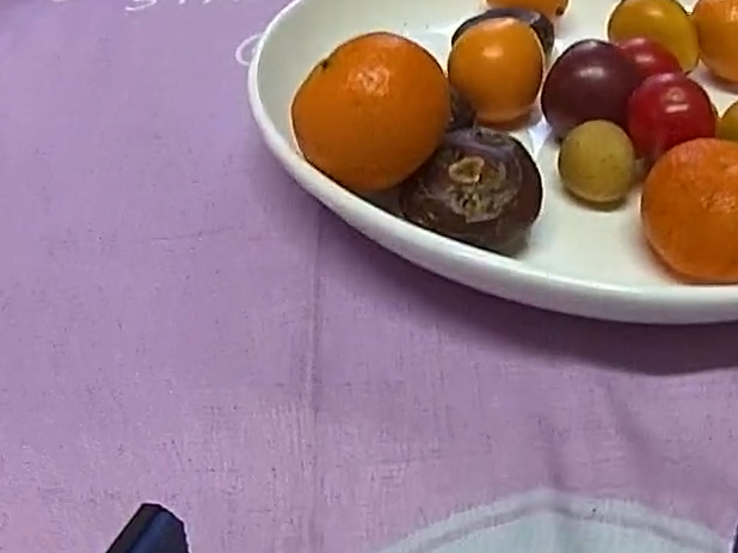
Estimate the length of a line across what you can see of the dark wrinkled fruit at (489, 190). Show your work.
True size ≈ 3.5 cm
Opposite edges: (422, 168), (540, 207)
Apparent size = sqrt((540 - 422)^2 + (207 - 168)^2) = 124 px
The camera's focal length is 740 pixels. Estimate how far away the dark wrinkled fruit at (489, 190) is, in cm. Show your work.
Distance from the camera = focal length * true size / apparent size = 740 * 3.5 / 124 = 20.9 cm
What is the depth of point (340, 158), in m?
0.190
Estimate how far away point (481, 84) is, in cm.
24.7
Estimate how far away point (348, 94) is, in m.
0.184
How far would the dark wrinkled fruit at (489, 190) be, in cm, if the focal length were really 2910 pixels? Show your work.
Distance from the camera = focal length * true size / apparent size = 2910 * 3.5 / 124 = 82.1 cm
